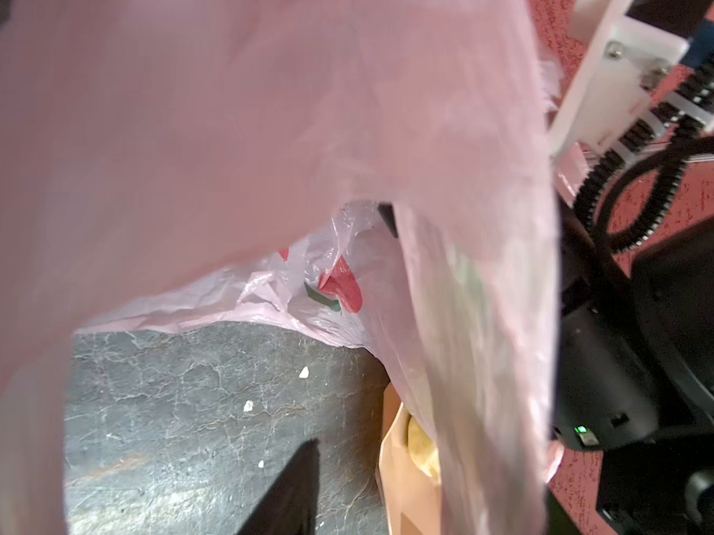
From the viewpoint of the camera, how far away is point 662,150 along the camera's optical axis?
0.128 m

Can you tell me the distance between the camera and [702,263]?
9.4 centimetres

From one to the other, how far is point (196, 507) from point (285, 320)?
0.116 meters

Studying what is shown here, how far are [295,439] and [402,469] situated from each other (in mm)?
151

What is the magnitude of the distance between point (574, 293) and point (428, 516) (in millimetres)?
345

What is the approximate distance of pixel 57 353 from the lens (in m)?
0.187

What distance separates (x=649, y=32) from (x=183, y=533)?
1.093ft

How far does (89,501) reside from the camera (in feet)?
0.663

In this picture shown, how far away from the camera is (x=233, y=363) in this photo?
253mm

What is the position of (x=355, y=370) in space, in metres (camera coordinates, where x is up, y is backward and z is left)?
(-0.089, -0.340, -0.001)

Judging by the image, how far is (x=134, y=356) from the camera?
0.694 feet

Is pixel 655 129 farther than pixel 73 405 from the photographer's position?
No

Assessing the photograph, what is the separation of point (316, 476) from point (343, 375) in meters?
0.235

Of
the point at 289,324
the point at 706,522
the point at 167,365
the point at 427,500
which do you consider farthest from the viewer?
the point at 427,500

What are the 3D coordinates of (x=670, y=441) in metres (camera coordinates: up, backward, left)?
(-0.058, -0.115, -0.111)

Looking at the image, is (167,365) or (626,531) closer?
(626,531)

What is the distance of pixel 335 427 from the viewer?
1.066 ft

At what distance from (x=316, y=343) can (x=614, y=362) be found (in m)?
0.224

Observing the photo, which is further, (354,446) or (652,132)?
(354,446)

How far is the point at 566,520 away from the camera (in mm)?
64

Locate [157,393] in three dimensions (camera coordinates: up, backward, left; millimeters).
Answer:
(-65, -221, 109)

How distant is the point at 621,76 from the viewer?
130 millimetres

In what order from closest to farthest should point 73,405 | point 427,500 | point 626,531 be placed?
point 626,531 → point 73,405 → point 427,500
